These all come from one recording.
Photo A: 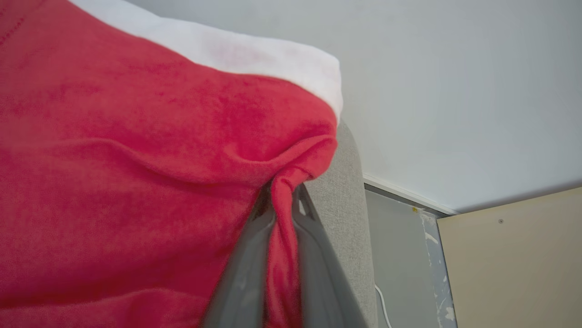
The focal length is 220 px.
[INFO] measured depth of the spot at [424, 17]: 0.274 metres
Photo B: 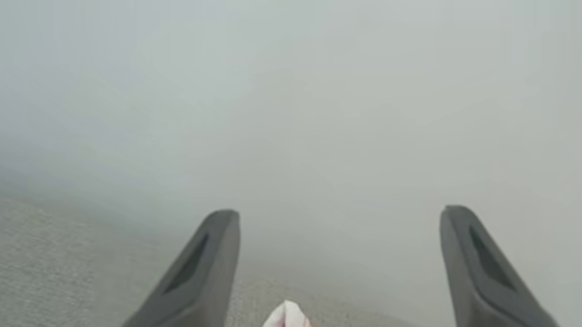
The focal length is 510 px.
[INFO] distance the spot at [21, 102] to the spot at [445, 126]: 0.323 metres
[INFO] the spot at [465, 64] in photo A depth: 0.321 metres
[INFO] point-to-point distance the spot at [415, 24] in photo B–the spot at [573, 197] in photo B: 0.194 metres
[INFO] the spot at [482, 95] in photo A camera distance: 0.362 metres
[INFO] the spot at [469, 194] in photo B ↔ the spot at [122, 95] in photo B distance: 0.279 metres
